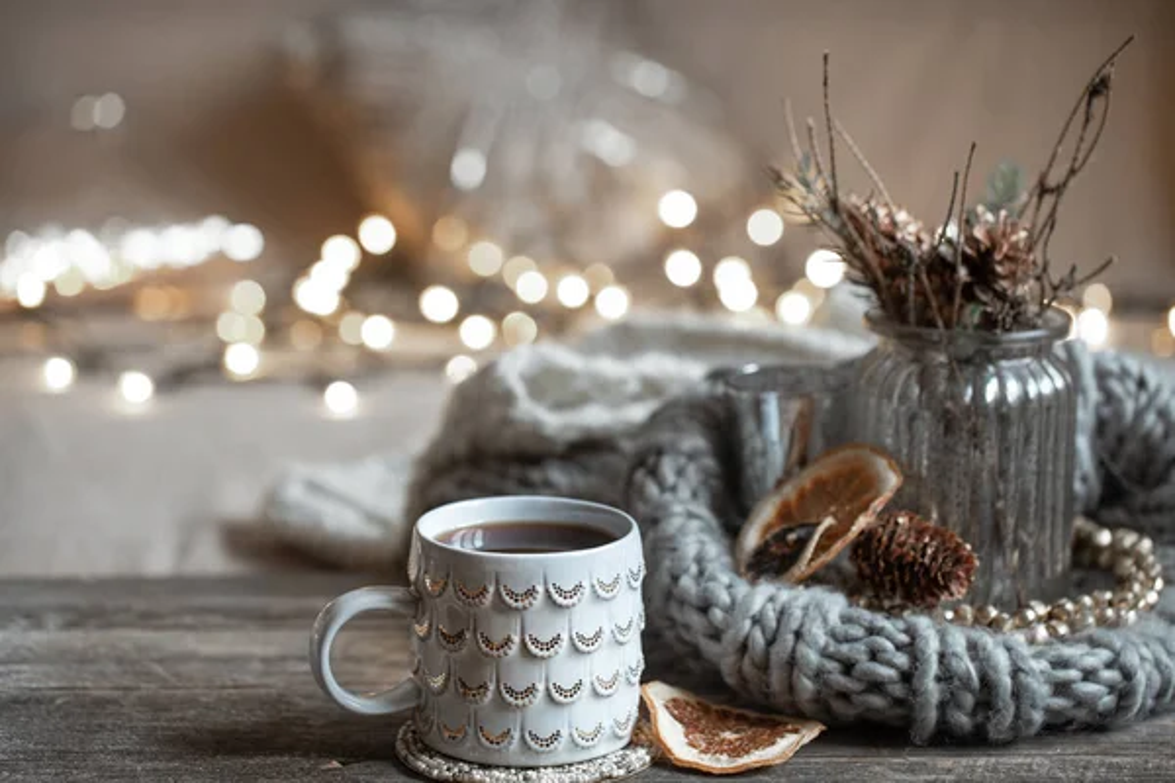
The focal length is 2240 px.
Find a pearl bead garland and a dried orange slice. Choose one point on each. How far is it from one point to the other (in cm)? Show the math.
Pearl bead garland: pixel (1076, 609), depth ≈ 91.2 cm
Dried orange slice: pixel (721, 733), depth ≈ 85.7 cm
Offset in the image plane ≈ 15.3 cm
Depth offset = 91.2 − 85.7 = 5.5 cm
Distance = √(offset in the image plane² + depth offset²) = √(15.3² + 5.5²) = 16.3 cm
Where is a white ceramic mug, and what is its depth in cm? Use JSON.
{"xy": [510, 639], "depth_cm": 81.5}
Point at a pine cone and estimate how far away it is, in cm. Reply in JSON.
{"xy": [913, 560], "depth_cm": 89.6}
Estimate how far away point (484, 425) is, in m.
1.071
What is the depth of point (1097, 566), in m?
0.995
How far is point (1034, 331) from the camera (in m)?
0.915
